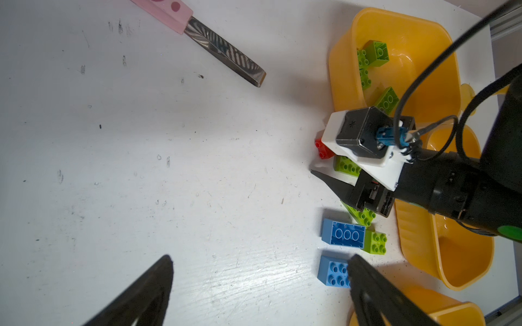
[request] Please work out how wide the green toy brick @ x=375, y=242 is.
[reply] 35 mm.
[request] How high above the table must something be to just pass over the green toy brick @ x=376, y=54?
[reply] 27 mm.
